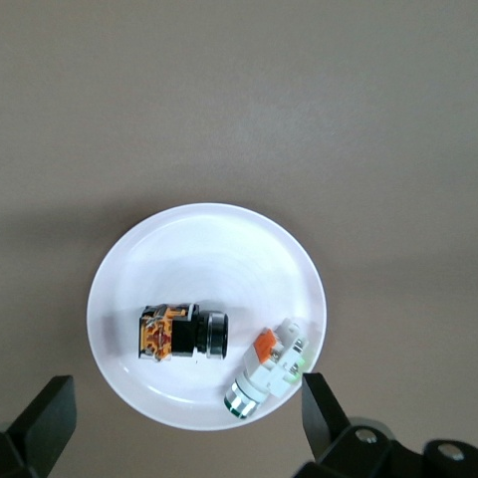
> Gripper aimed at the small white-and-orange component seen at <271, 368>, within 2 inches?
Nope
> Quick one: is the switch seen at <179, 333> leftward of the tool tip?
Yep
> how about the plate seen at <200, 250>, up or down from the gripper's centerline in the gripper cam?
up
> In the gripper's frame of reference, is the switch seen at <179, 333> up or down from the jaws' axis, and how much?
0.9 inches down
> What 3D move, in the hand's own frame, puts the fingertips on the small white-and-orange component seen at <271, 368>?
2.2 inches right, 2.0 inches down and 4.6 inches forward
